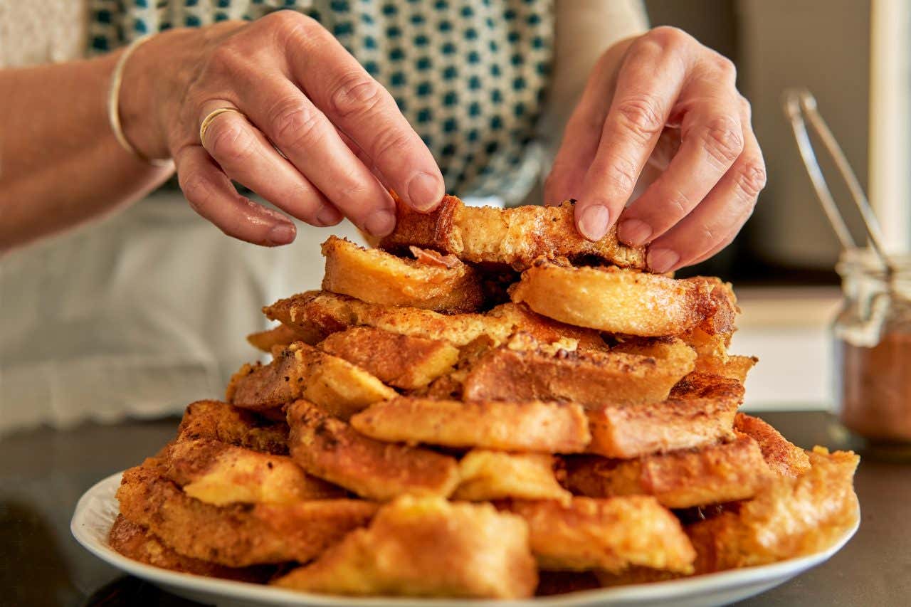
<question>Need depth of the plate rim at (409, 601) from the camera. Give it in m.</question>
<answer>~0.515 metres</answer>
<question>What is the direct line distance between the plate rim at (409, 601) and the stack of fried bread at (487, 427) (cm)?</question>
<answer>~8.4 centimetres</answer>
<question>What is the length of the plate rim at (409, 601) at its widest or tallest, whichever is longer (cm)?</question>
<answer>~29.9 centimetres</answer>
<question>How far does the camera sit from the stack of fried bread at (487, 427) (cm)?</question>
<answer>~56.3 centimetres</answer>
